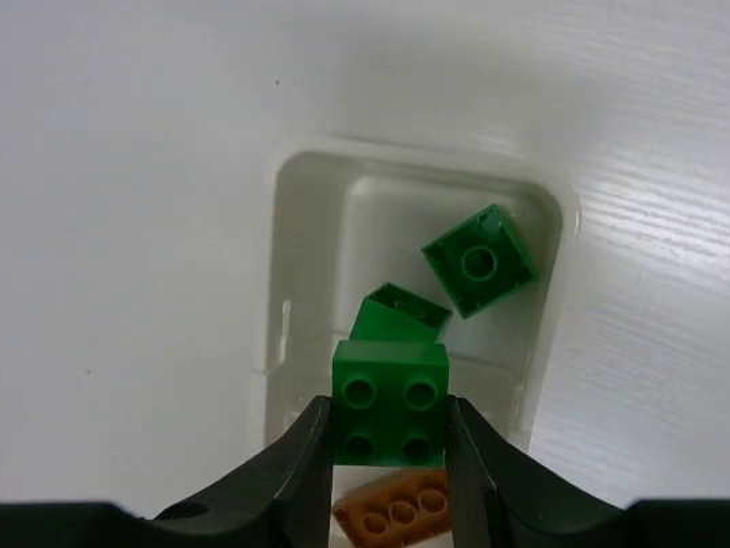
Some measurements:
Between the orange-brown brick seen at <400, 510> and the small green brick seen at <392, 314>, which sits closer to the tool tip?
=> the small green brick
Moving forward 0.2 meters along where it's aimed, does the hand stay short of the green lego seen at <479, 260>?
=> no
Operator check: the green lego seen at <479, 260> left or right of TCP?
=> right
